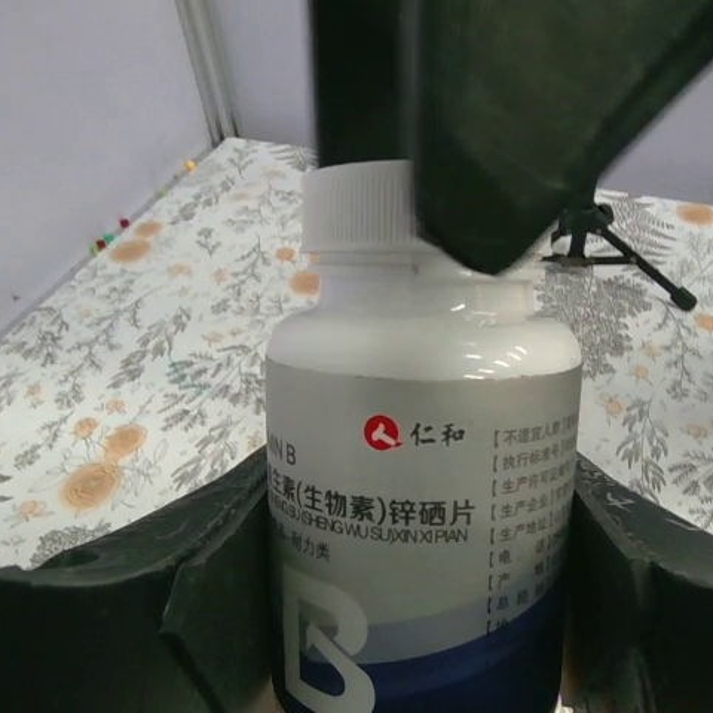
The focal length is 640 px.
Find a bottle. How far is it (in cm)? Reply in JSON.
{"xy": [424, 378], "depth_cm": 8.2}
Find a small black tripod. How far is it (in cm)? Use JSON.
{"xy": [590, 219], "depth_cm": 56.4}
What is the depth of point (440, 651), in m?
0.088
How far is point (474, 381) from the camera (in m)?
0.083
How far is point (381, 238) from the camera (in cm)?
8.7
